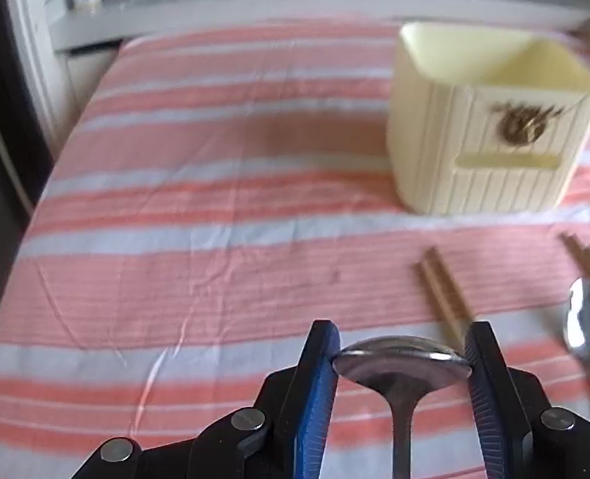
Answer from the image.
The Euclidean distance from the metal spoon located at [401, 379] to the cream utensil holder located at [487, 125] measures 253 millimeters.
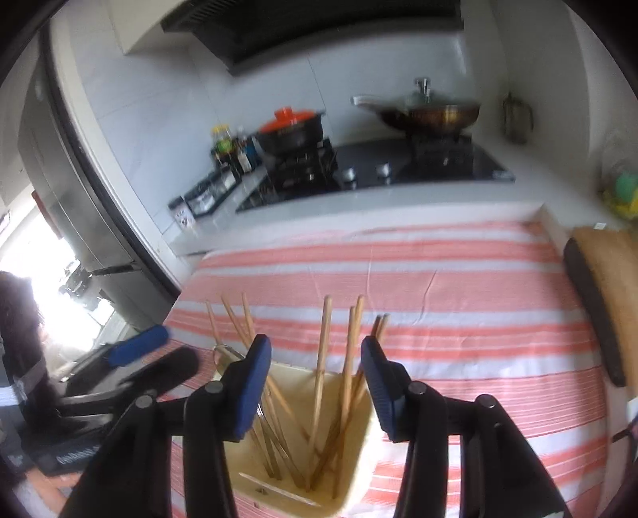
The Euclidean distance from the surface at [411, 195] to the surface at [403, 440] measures 479 millimeters.
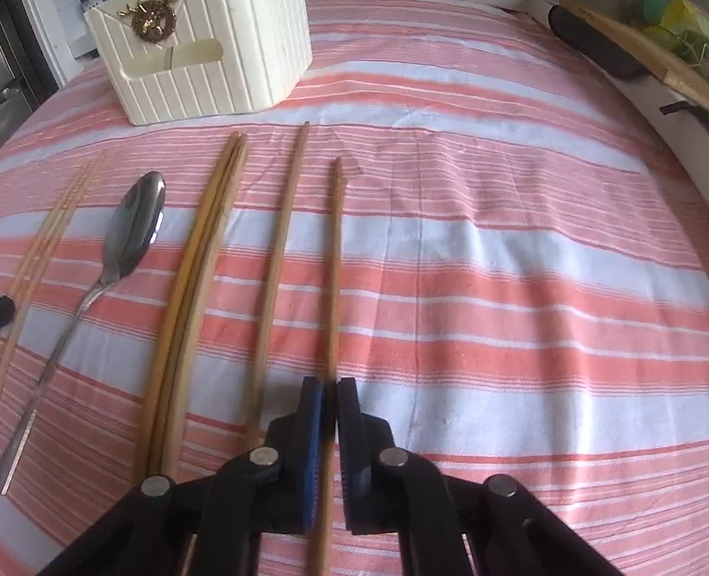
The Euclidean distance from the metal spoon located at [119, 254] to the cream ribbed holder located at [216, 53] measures 149 millimeters.
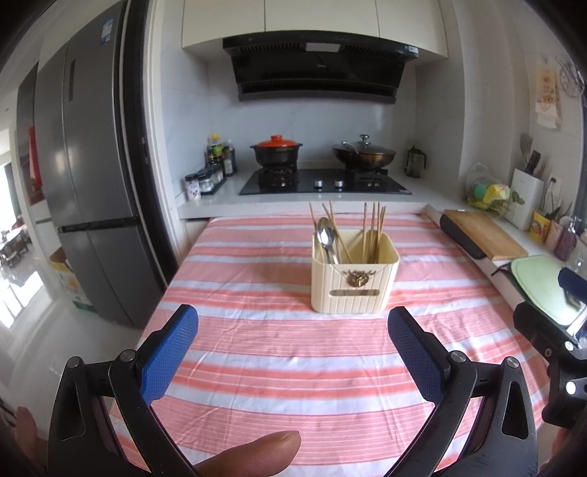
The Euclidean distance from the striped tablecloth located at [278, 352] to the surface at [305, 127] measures 1178 millimeters.
